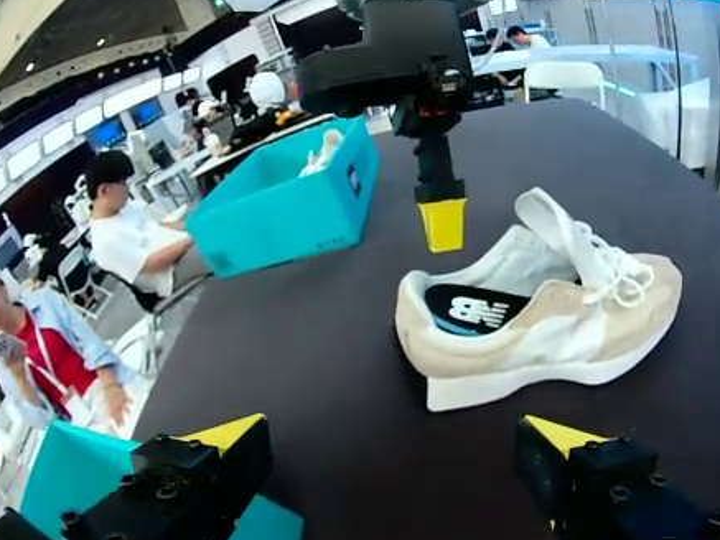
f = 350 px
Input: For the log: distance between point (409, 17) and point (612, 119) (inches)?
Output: 32.0 inches
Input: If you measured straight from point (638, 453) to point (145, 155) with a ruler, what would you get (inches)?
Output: 250.7 inches
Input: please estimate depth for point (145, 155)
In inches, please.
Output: 190.7 inches
